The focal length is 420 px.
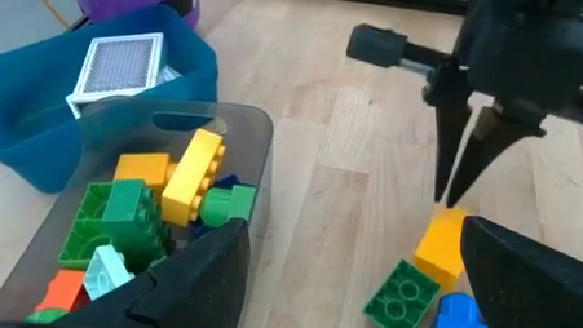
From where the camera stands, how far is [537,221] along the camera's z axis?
32.1cm

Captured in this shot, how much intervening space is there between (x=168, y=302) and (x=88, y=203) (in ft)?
0.869

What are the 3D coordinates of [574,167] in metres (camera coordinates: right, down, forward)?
(0.251, 0.003, 0.355)

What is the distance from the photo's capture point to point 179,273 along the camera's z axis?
0.075 m

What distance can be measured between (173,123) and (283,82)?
0.508ft

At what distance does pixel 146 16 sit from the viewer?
0.416 m

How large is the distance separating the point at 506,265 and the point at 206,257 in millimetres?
60

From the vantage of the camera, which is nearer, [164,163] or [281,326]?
[281,326]

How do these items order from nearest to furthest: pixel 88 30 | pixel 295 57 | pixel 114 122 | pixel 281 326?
pixel 281 326
pixel 114 122
pixel 88 30
pixel 295 57

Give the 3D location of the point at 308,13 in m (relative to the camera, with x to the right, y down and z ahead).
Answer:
(0.022, -0.192, 0.530)

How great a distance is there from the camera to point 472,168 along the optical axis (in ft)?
0.873

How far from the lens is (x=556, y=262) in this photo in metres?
0.074

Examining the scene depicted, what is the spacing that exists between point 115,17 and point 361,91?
25.0 centimetres

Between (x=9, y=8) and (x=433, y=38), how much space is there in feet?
8.480

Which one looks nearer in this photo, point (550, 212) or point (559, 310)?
point (559, 310)

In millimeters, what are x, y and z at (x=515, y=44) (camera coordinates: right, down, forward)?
(100, -54, 181)

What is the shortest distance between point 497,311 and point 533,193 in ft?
0.975

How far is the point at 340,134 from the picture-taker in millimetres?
391

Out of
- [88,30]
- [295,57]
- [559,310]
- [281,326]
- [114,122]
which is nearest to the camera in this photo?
[559,310]

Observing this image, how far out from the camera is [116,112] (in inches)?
12.56

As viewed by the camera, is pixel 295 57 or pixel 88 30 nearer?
pixel 88 30

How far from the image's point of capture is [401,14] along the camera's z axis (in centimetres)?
52.1

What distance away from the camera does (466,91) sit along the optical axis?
24.2 cm
